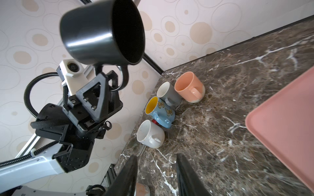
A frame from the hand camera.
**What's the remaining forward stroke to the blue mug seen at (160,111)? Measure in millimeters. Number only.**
308

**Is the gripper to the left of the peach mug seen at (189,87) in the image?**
Yes.

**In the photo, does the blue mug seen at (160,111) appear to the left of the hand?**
No.

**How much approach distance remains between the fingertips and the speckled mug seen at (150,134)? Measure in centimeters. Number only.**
25.3

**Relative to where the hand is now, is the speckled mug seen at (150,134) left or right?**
left

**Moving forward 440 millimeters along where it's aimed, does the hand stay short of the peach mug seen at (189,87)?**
No.

